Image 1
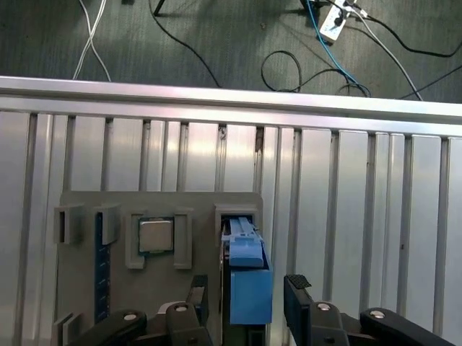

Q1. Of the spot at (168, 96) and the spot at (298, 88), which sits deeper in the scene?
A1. the spot at (298, 88)

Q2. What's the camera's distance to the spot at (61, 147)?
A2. approximately 300 mm

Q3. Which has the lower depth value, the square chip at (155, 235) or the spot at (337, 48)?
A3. the square chip at (155, 235)

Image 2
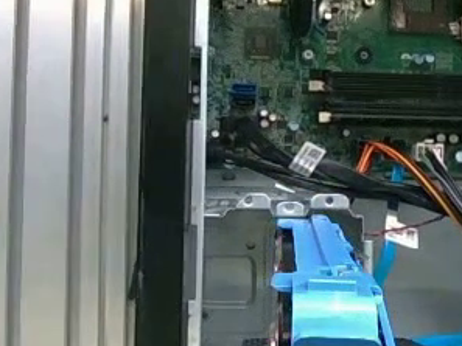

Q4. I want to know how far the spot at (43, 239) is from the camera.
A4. approximately 437 mm

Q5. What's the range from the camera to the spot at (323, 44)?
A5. approximately 414 mm

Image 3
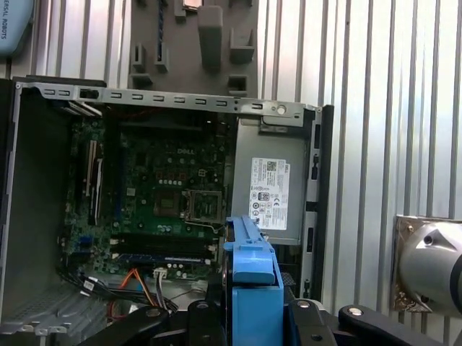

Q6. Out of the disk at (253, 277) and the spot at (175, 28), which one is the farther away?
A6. the spot at (175, 28)

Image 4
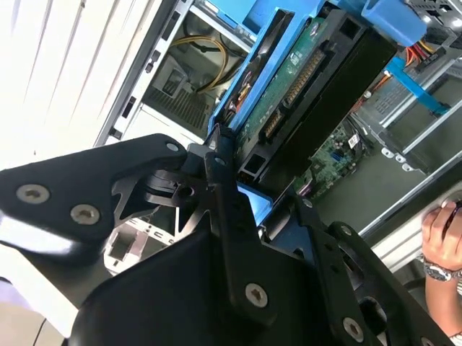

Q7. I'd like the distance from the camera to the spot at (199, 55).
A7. approximately 417 mm

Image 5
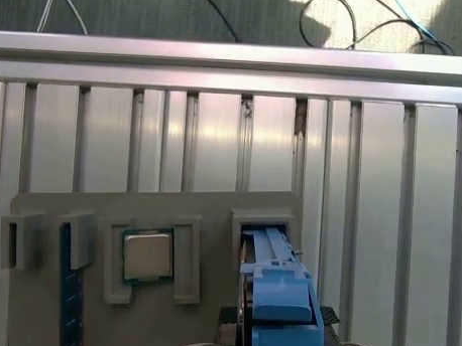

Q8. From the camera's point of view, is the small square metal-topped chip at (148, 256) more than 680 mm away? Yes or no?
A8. no

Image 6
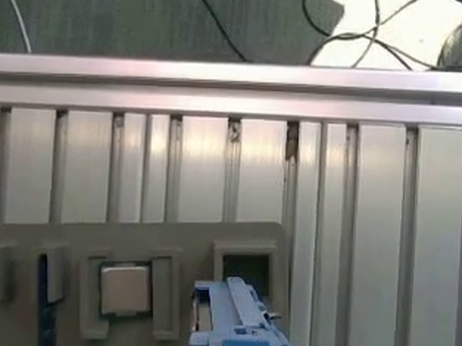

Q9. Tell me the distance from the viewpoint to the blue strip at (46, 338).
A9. approximately 369 mm

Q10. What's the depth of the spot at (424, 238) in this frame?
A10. approximately 397 mm

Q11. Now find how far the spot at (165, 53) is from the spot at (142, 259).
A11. approximately 929 mm

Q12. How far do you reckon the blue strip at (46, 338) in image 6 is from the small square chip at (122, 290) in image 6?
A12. approximately 58 mm

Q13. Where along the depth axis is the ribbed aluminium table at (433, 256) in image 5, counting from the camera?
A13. approximately 286 mm

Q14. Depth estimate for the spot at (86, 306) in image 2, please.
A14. approximately 436 mm

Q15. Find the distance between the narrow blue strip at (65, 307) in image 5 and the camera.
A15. approximately 262 mm

